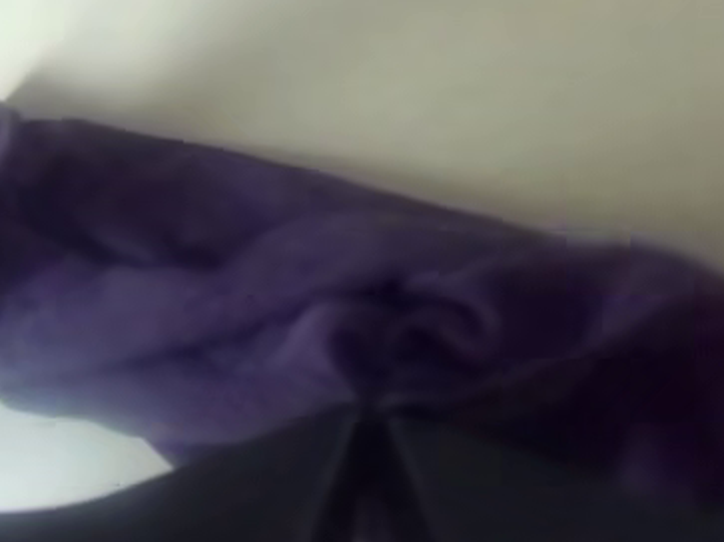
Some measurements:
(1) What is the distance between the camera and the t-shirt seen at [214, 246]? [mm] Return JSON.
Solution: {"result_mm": 281}
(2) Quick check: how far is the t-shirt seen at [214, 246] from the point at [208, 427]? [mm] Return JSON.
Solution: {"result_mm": 75}
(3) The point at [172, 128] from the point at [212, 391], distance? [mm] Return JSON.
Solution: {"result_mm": 189}
